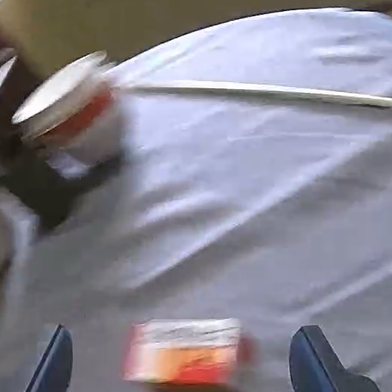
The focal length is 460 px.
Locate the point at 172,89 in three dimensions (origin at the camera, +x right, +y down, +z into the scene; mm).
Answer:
(-30, -142, 596)

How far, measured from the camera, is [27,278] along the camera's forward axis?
0.506 m

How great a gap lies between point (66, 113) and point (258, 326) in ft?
0.988

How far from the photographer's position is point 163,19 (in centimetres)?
147.8

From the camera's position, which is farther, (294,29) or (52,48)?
(52,48)

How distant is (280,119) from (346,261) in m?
0.186

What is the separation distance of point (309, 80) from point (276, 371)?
0.318 metres

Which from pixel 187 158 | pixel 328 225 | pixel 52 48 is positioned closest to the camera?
pixel 328 225

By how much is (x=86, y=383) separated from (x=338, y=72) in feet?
1.353

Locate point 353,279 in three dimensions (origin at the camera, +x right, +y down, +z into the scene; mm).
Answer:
(123, 64, 336)

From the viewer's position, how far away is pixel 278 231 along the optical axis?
395 mm

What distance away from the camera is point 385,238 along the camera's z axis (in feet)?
1.125

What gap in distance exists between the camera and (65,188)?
52.8 cm

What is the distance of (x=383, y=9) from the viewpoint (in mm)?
1408

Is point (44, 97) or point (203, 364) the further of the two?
point (44, 97)

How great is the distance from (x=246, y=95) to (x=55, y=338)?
451 mm

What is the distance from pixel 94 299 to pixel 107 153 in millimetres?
180

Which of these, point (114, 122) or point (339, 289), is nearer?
point (339, 289)

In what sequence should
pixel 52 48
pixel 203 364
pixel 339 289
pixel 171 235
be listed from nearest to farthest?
pixel 203 364 < pixel 339 289 < pixel 171 235 < pixel 52 48

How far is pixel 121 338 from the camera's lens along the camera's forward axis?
399mm

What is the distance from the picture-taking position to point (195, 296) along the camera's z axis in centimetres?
39.2

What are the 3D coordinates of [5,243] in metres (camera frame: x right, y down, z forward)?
(-0.234, 0.057, 0.524)

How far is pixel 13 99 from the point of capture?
43.25 inches
